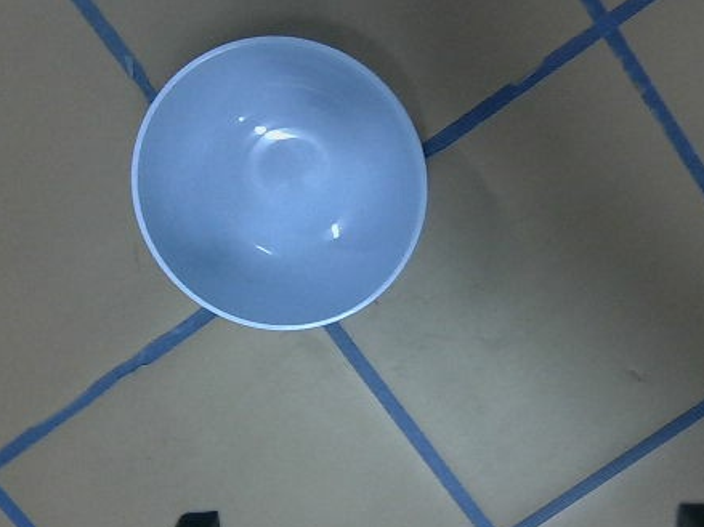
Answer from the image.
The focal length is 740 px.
The distance between the lens and pixel x=291, y=518 is 48.8 cm.
From the lens, pixel x=220, y=76 is about 38.7 cm away.
Straight-line distance, pixel x=528, y=135 to pixel x=291, y=518: 28.7 cm.
The distance separating pixel x=546, y=505 and pixel x=502, y=164 is roughly 22.6 cm.
